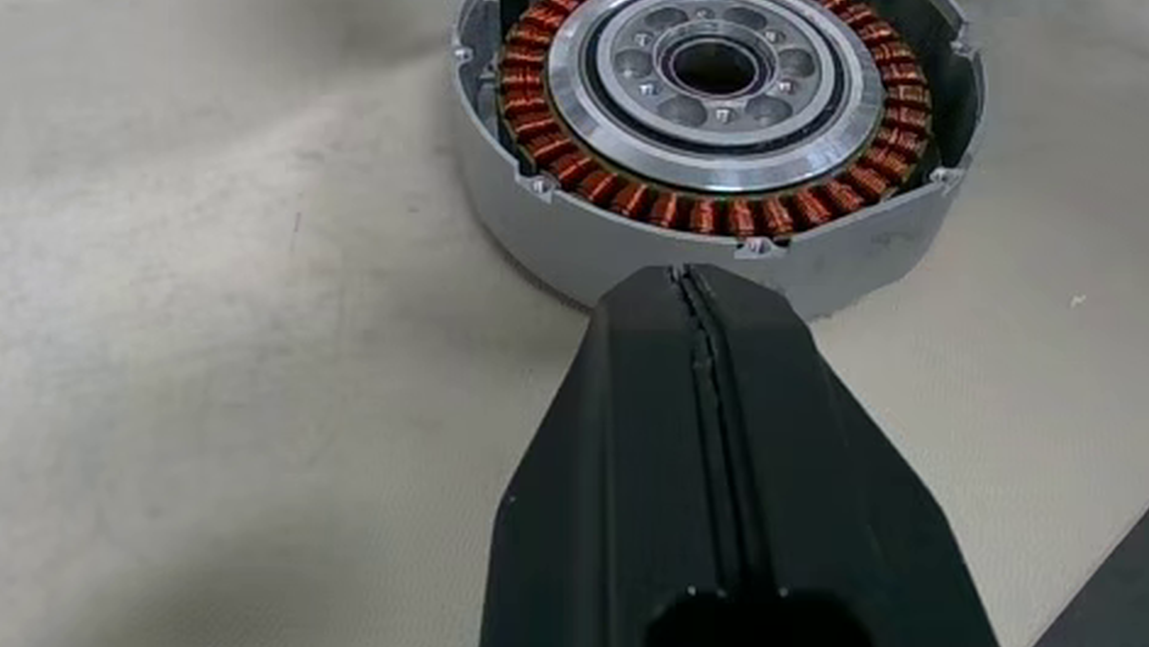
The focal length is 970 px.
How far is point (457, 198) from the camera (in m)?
0.179
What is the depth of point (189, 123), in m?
0.190
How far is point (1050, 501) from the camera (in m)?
0.141
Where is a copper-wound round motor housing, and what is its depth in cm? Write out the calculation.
Pixel: (730, 89)
Opposite edges: (459, 91), (978, 119)
Size in pixels = √((978 - 459)² + (119 - 91)²) = 520 px
True size ≈ 9.0 cm
Depth = focal length × true size / size in pixels = 970 × 9.0 / 520 = 16.8 cm
